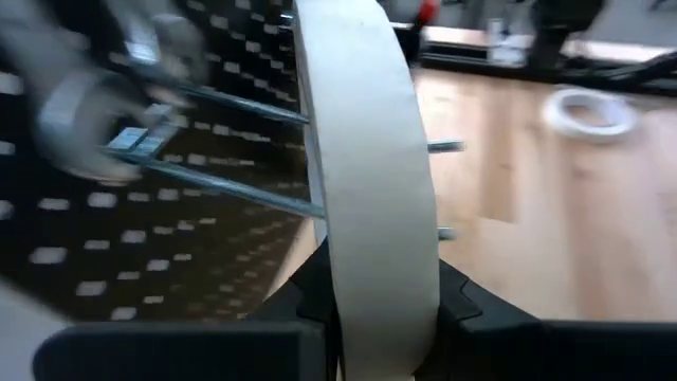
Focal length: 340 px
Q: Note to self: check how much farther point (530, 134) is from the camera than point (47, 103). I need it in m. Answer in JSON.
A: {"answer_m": 0.402}
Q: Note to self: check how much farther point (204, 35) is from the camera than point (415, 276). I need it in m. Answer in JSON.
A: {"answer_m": 0.102}
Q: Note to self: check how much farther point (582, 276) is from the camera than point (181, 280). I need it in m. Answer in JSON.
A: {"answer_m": 0.163}
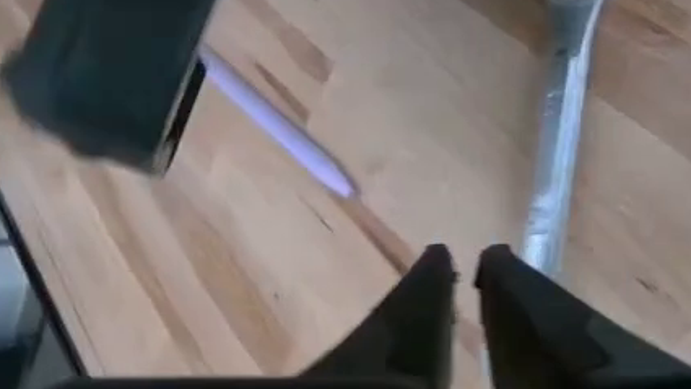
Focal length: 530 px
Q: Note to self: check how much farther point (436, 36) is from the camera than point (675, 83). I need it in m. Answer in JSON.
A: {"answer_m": 0.048}
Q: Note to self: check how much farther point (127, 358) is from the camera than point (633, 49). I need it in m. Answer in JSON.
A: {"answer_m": 0.203}
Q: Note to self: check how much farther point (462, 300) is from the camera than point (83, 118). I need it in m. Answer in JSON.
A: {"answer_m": 0.075}
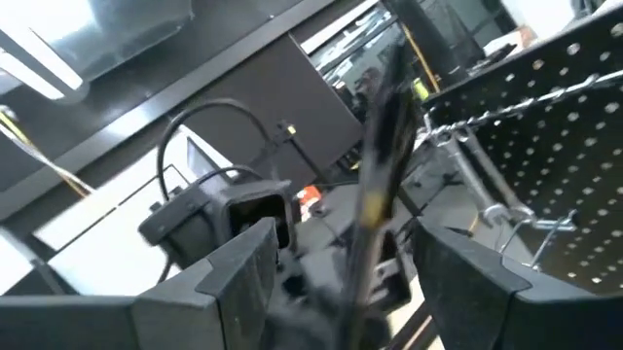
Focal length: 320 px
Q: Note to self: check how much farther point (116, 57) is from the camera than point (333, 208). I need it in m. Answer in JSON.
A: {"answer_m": 1.525}
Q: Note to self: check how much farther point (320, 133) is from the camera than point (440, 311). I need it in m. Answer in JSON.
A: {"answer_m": 3.352}
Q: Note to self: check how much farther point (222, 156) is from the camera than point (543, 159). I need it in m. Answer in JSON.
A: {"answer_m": 2.847}
